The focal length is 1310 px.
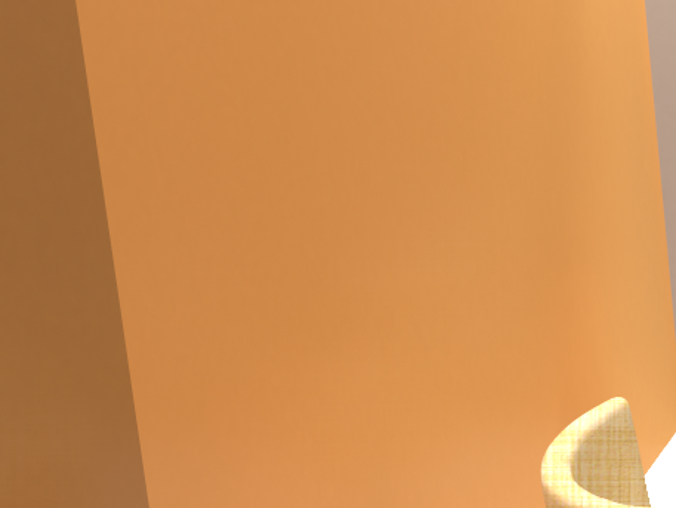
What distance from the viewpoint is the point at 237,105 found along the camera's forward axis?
231 cm

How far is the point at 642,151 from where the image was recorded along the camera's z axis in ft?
17.3

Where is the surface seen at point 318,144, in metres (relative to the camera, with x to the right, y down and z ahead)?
(-0.04, -0.22, 2.59)

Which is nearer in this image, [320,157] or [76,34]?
[76,34]

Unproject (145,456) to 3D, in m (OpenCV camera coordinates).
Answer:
(-0.29, 0.31, 1.98)

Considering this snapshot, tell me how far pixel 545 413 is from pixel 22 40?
2.41 m

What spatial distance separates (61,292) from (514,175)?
211 cm

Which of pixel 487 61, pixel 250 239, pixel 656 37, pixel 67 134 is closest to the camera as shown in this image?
pixel 67 134

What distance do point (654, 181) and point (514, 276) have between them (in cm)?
200

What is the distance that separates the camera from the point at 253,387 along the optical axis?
90.2 inches

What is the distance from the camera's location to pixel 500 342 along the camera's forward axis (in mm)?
3514

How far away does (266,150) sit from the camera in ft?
7.86

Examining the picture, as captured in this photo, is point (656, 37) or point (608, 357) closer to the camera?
point (608, 357)

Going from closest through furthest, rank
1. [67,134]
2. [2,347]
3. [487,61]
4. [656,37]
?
1. [2,347]
2. [67,134]
3. [487,61]
4. [656,37]

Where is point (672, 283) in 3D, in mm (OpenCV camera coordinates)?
(1438, 127, 5606)

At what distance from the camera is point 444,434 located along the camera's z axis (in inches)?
122

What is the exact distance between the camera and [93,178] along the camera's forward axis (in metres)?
1.92

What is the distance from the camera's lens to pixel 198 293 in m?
2.15

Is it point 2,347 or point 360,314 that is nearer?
point 2,347

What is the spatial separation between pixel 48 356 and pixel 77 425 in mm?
115

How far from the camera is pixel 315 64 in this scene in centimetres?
261

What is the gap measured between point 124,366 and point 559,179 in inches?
96.6

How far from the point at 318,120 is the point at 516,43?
1.39 m
